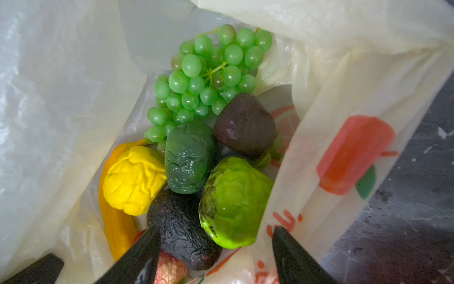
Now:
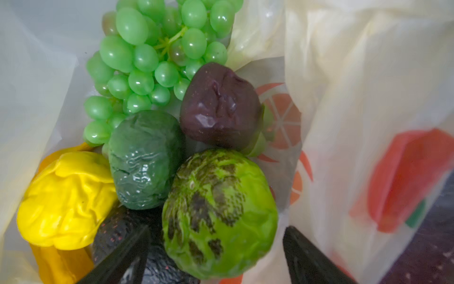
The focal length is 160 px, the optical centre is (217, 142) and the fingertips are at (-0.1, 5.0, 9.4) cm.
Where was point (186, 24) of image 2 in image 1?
[227, 61]
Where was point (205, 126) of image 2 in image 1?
[231, 138]
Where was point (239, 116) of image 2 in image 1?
[258, 135]
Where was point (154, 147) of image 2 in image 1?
[199, 150]
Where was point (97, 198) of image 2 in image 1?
[153, 181]
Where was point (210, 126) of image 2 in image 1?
[234, 138]
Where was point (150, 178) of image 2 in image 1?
[193, 171]
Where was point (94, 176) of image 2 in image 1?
[153, 165]
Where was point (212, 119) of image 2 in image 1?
[237, 134]
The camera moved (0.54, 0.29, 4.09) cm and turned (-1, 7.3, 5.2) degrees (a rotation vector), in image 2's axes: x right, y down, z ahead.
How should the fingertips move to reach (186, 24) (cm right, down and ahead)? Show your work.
Same point in image 1: (227, 61)
Lens distortion: small
Corrected for the turn = (227, 61) rotated by (1, -7.3, -5.2) degrees = (199, 58)
Disparity in y = 58 - 24 = 34 px
Pixels from centre = 58 - 142 = -84 px
Depth = (focal length × move down - pixels from centre × move ahead) / disparity = (160 × 0.29 - (-84) × 4.09) / 34 = (46.4 - (-343.56)) / 34 = 389.96 / 34 = 11.5 cm
Right of the camera ≈ -2.2 cm
Down from the camera ≈ -8.0 cm
From the fingertips = (right, down, depth) - fingertips = (-2.2, -8.0, 11.5) - (-0.1, 5.0, 9.4) = (-2.1, -13.0, 2.1) cm
Is that point where the fingertips would close? no
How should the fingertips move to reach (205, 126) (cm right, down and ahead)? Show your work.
Same point in image 1: (231, 138)
Lens distortion: small
Corrected for the turn = (231, 138) rotated by (1, -7.3, -5.2) degrees = (210, 135)
Disparity in y = 135 - 126 = 9 px, too small to triangulate
Estimated depth ≈ 10.0 cm
Right of the camera = (x - centre x) × depth / focal length = (205 - 217) × 10.0 / 160 = -0.8 cm
Down from the camera = (y - centre y) × depth / focal length = (126 - 142) × 10.0 / 160 = -1.0 cm
From the fingertips = (right, down, depth) - fingertips = (-0.8, -1.0, 10.0) - (-0.1, 5.0, 9.4) = (-0.7, -6.0, 0.6) cm
Is that point where the fingertips would close? no
